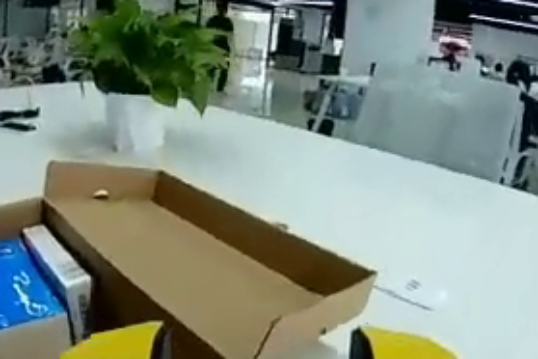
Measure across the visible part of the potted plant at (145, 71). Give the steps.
Actual size ~ 25.8 cm
Endpoints: (102, 91), (213, 40)
Apparent size = sqrt((213 - 102)**2 + (91 - 40)**2) = 122 px
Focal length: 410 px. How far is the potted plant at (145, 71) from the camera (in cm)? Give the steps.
Depth = focal length * actual size / apparent size = 410 * 25.8 / 122 = 86.7 cm
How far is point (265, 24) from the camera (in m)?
5.131
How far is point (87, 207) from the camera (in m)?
0.402
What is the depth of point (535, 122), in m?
2.122
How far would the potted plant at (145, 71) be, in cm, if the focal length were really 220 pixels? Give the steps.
Depth = focal length * actual size / apparent size = 220 * 25.8 / 122 = 46.5 cm
